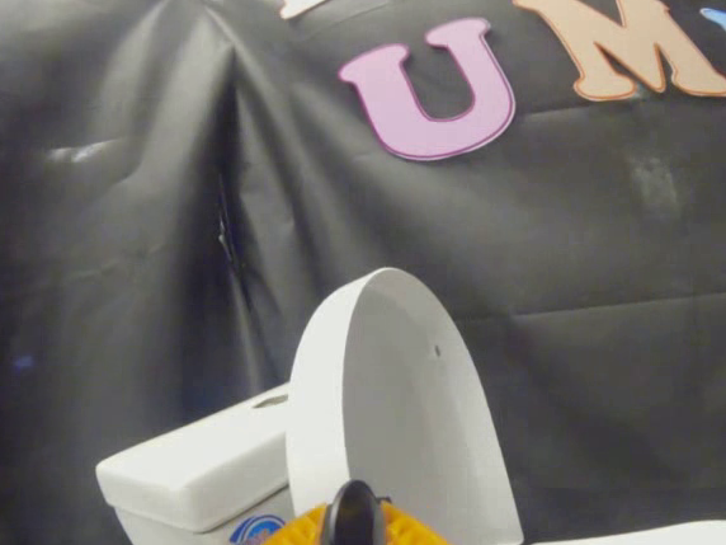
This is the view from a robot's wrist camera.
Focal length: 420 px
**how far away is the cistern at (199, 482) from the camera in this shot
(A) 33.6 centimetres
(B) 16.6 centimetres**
(B)

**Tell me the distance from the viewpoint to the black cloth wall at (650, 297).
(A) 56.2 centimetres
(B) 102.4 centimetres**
(A)

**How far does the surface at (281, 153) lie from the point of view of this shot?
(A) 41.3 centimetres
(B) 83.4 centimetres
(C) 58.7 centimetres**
(B)

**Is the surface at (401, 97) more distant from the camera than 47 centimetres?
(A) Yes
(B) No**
(A)

